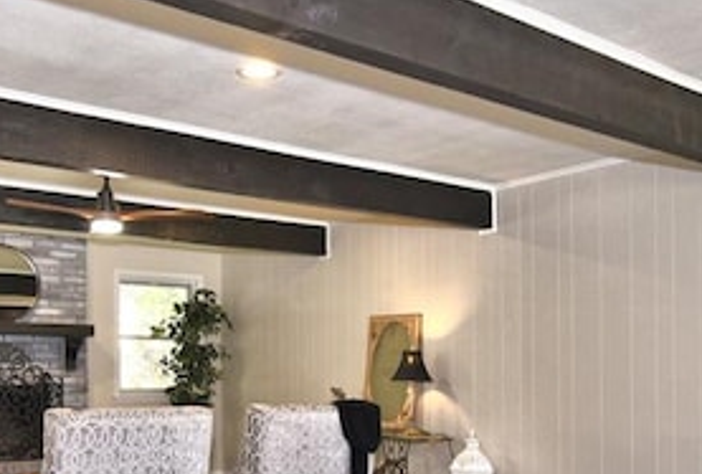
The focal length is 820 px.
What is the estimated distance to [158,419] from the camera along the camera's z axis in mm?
3645

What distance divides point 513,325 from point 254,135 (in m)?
2.24

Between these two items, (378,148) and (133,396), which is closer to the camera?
(378,148)

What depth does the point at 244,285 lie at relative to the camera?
8.57 meters

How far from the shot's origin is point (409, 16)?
256 centimetres

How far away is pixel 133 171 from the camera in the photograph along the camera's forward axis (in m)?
4.15

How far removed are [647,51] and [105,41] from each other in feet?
6.75

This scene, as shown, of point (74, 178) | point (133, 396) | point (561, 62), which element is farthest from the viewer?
point (133, 396)

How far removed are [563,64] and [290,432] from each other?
7.29ft

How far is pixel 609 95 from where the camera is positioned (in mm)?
3232

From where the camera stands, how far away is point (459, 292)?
6.01 metres

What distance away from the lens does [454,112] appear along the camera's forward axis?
4.10m

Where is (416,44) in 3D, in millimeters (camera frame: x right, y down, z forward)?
(194, -565, 2573)

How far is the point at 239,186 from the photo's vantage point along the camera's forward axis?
4606 millimetres

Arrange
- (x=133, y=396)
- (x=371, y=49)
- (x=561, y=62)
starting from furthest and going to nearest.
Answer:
1. (x=133, y=396)
2. (x=561, y=62)
3. (x=371, y=49)

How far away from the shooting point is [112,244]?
26.6 ft

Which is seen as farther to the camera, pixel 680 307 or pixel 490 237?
pixel 490 237

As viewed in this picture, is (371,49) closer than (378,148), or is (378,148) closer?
(371,49)

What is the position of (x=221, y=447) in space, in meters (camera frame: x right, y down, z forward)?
(-1.42, 2.30, 8.64)

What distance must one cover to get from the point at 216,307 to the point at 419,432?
129 inches

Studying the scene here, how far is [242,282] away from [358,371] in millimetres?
2215

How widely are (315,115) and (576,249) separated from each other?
2.02 m

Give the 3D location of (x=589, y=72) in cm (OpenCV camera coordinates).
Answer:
(87, -59, 316)
